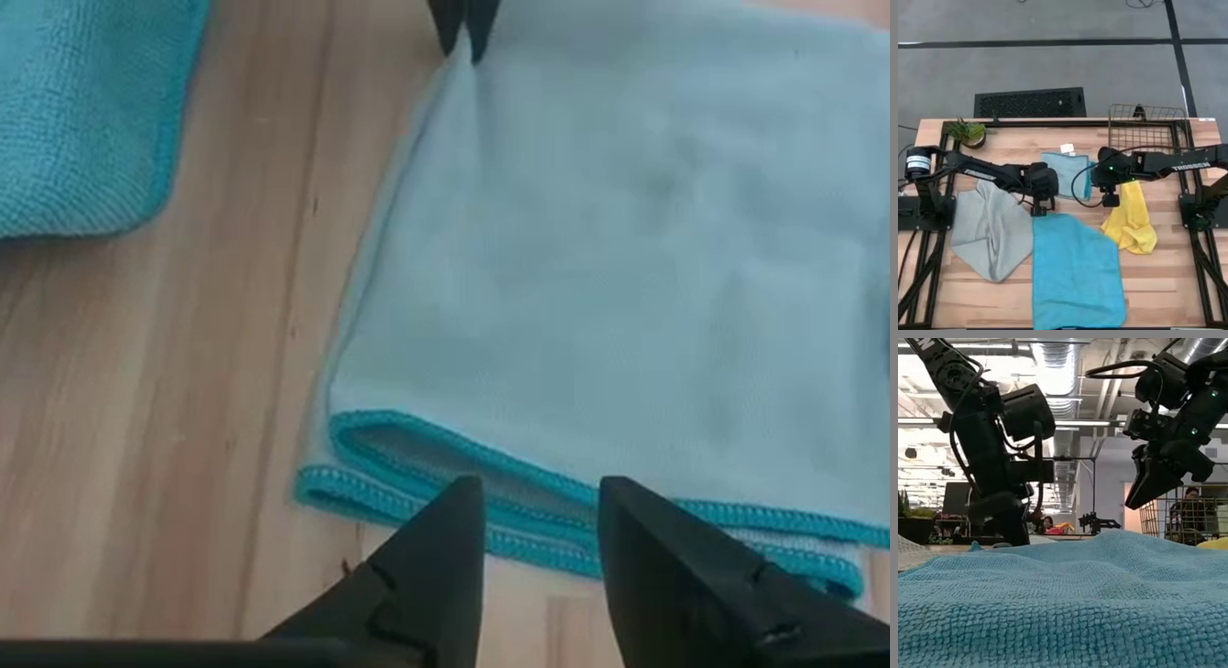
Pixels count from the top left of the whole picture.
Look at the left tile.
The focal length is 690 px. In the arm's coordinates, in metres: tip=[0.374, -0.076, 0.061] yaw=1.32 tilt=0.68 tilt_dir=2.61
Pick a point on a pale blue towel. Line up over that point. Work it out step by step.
Pale blue towel: at (664, 274)
Where the gripper would land: (454, 536)
Offset right in the picture ≈ 0.065 m
Offset up in the picture ≈ 0.081 m
Picture right, in the arm's axes = (cos(yaw), sin(yaw)) = (cos(1.32), sin(1.32)) = (0.248, 0.969)
Picture up, in the arm's axes = (-sin(yaw), cos(yaw)) = (-0.969, 0.248)
Move = offset right × picture right + offset up × picture up = 0.065 × (0.248, 0.969) + 0.081 × (-0.969, 0.248) = (-0.062, 0.083) m
New position = tip + move = (0.374, -0.076) + (-0.062, 0.083) = (0.312, 0.007) m
Distance to move = √((-0.062)² + 0.083²) = 0.104 m
Lined up already (within 0.02 m)? 0.104 ≥ 0.02, so no
